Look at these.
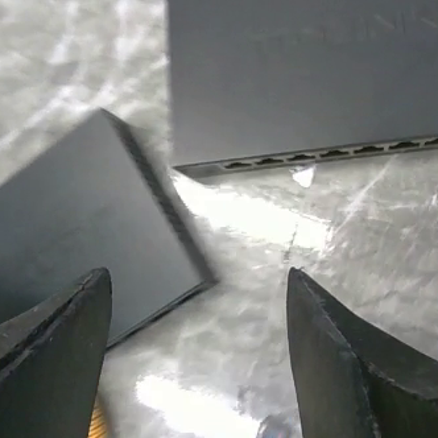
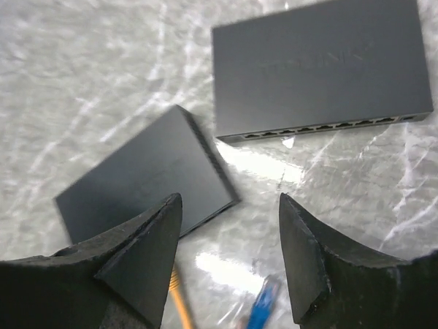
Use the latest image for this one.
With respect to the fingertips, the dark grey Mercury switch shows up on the right side of the frame.
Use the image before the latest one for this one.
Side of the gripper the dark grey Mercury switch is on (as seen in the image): right
